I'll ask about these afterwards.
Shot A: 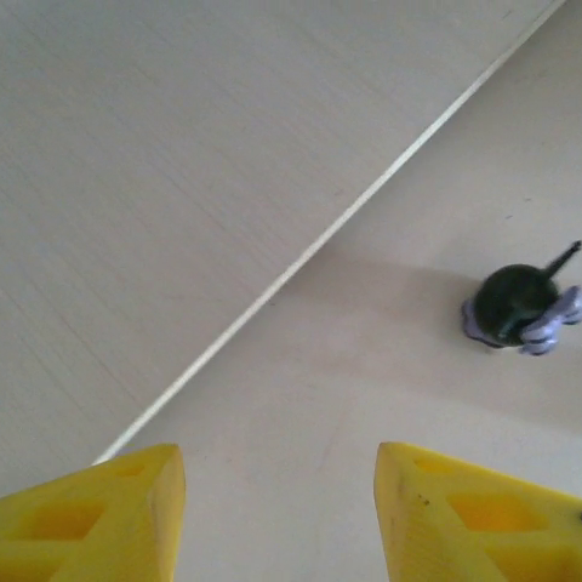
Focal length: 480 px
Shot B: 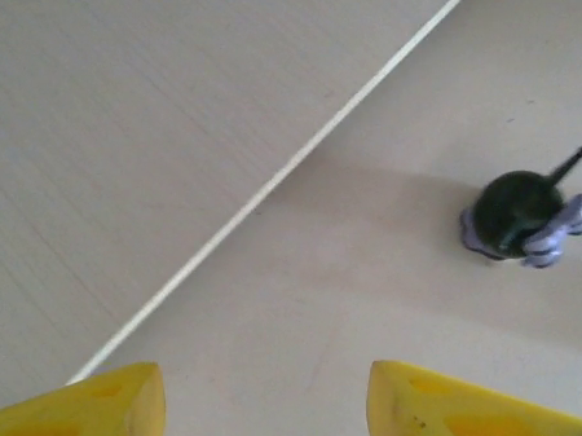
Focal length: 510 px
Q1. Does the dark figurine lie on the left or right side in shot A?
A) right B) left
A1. A) right

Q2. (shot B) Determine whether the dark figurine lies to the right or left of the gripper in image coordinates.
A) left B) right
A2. B) right

